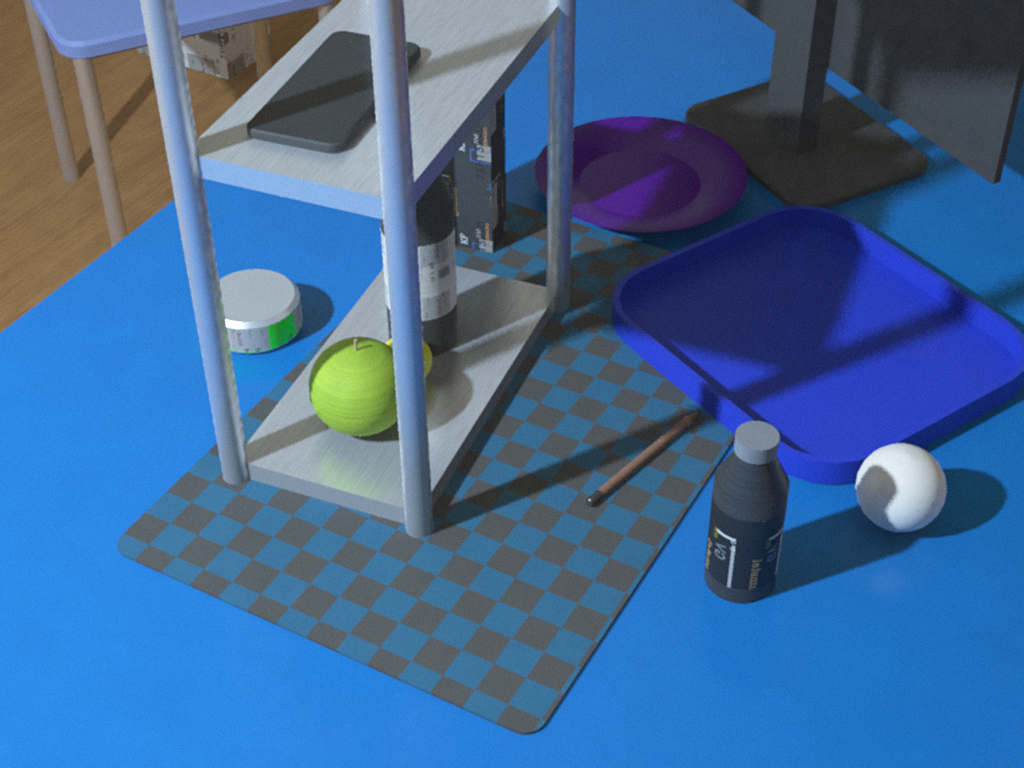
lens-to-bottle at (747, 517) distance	1.1 m
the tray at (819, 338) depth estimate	1.4 m
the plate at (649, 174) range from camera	1.6 m
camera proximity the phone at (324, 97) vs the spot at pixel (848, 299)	The phone at (324, 97)
